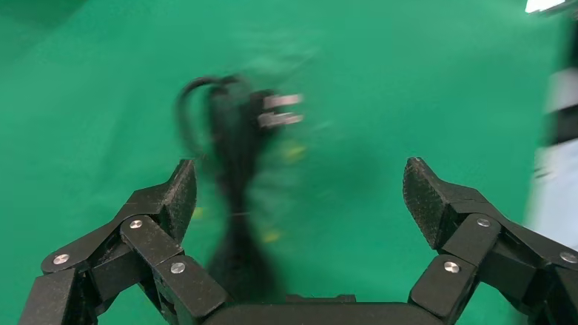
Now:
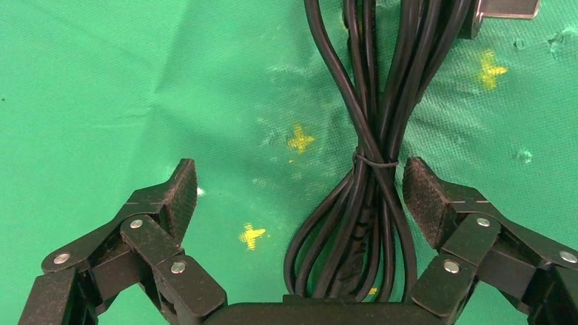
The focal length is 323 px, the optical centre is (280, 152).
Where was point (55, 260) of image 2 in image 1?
on the gripper
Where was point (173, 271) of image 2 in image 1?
on the gripper
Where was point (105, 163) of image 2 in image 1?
hidden
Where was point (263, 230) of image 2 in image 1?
hidden
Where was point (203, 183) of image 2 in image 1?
hidden
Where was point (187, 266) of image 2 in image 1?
on the gripper
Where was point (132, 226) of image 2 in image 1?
on the gripper
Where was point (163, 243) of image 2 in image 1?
on the gripper
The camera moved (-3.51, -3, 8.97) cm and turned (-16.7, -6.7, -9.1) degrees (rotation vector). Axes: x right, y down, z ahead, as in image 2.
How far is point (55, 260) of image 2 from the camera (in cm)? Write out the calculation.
Match in image 1: it moves with the camera, so can't triangulate
Estimated depth ≈ 9.3 cm
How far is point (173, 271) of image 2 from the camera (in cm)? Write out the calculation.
Match in image 1: it moves with the camera, so can't triangulate
Estimated depth ≈ 8.7 cm
